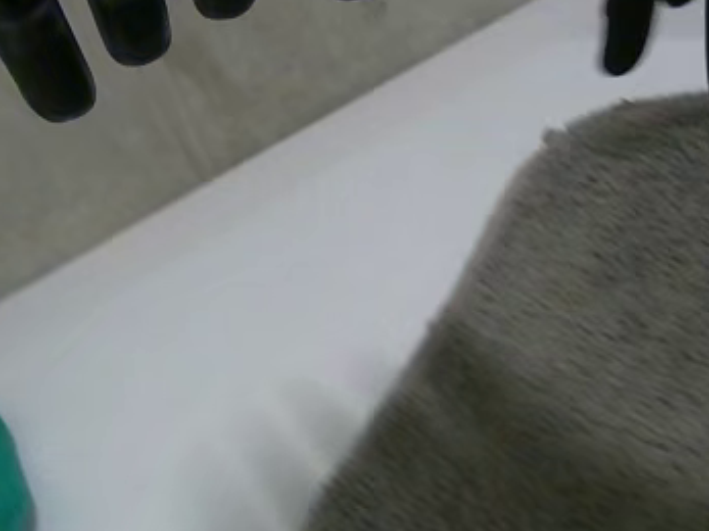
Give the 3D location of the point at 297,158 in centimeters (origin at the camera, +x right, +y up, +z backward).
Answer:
(-4.7, 8.8, -66.7)

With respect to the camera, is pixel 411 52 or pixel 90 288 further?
pixel 411 52

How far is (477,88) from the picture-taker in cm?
60.7

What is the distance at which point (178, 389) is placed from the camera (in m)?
0.380

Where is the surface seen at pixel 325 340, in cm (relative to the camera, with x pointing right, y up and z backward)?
(-1.3, -3.4, -36.1)

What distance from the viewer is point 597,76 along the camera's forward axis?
0.512 metres

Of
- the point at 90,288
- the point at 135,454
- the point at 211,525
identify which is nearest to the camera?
the point at 211,525

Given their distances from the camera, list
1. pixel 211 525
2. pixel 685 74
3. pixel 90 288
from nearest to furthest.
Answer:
pixel 211 525 → pixel 685 74 → pixel 90 288

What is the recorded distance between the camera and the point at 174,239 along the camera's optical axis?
610mm

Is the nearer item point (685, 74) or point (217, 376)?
point (217, 376)

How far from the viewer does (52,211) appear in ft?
2.271

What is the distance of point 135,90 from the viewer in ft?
2.286

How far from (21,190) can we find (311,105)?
0.876 feet

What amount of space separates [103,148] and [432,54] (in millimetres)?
327

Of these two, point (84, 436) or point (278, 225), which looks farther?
point (278, 225)

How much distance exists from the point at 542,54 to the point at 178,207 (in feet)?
1.076

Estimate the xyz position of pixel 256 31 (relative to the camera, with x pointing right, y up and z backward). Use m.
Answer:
(-0.087, 0.209, -0.725)

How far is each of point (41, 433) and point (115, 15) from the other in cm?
30.0

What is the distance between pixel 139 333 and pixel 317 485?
8.76 inches

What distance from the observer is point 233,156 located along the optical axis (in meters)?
0.742

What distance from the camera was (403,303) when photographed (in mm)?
360

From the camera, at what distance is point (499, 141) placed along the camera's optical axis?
484mm

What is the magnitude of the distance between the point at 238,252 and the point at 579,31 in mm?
326
